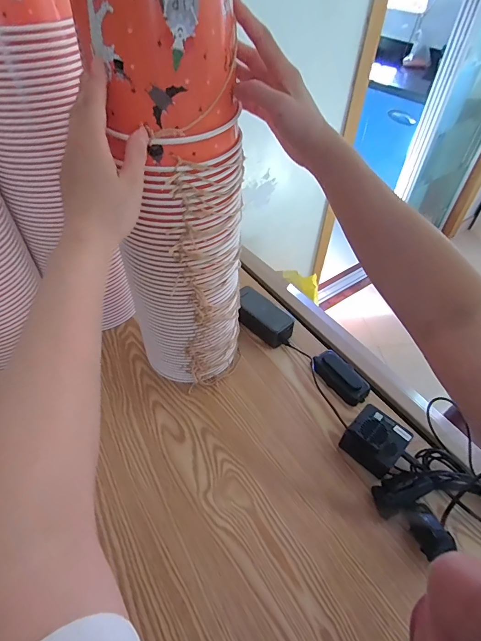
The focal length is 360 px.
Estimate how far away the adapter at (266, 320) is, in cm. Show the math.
Endpoints: (239, 300), (290, 337)
Real size ≈ 12.3 cm
Size in the image = √((290 - 239)² + (337 - 300)²) = 63 px
Depth = focal length × real size / size in the image = 360 × 12.3 / 63 = 70.3 cm
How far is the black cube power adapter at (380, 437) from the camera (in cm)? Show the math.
Endpoints: (352, 421), (398, 459)
Real size ≈ 8.9 cm
Size in the image = √((398 - 352)² + (459 - 421)²) = 60 px
Depth = focal length × real size / size in the image = 360 × 8.9 / 60 = 53.4 cm
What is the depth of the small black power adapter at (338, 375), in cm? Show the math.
Endpoints: (315, 356), (364, 402)
Real size ≈ 11.6 cm
Size in the image = √((364 - 315)² + (402 - 356)²) = 67 px
Depth = focal length × real size / size in the image = 360 × 11.6 / 67 = 62.3 cm
